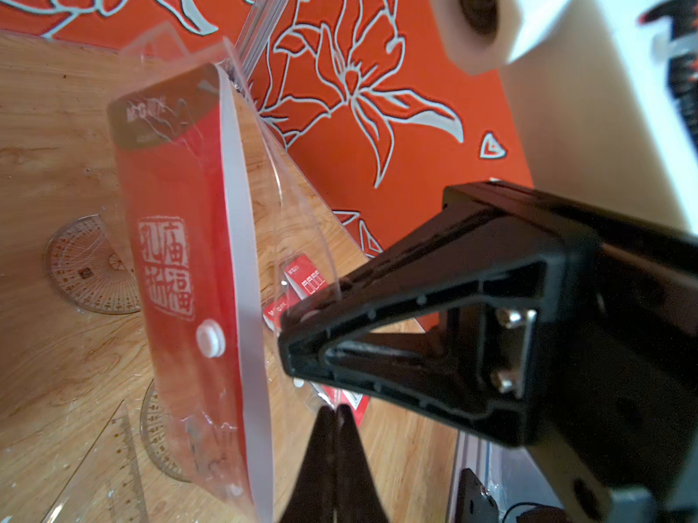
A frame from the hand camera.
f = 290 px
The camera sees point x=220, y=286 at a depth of 96 mm.
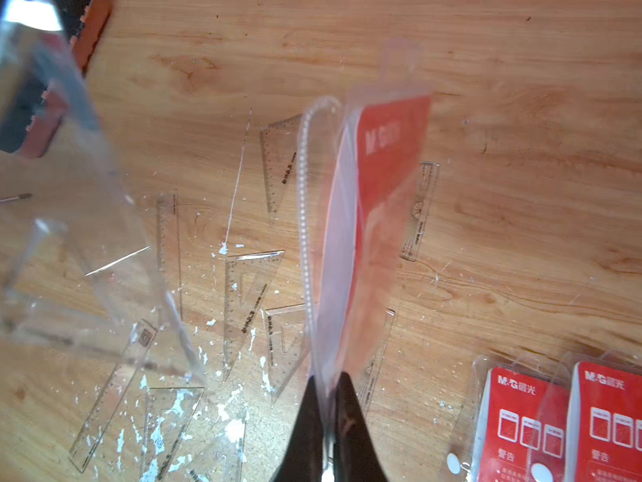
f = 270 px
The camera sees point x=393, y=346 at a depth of 256 mm.
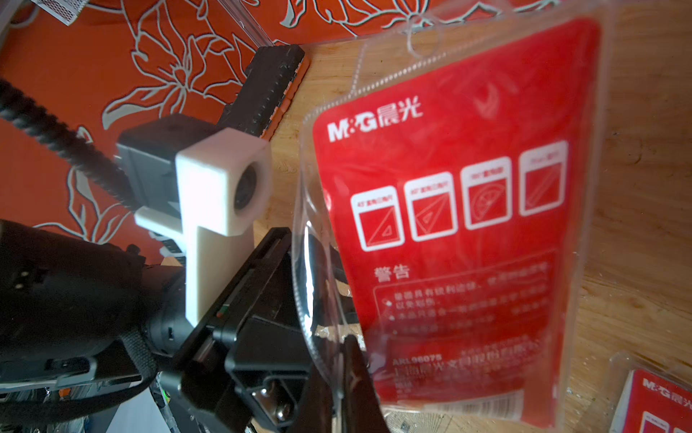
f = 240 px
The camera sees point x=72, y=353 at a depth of 137 mm.
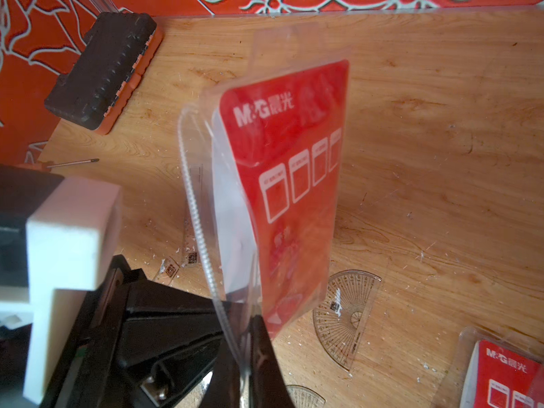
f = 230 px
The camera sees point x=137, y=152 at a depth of 429 mm.
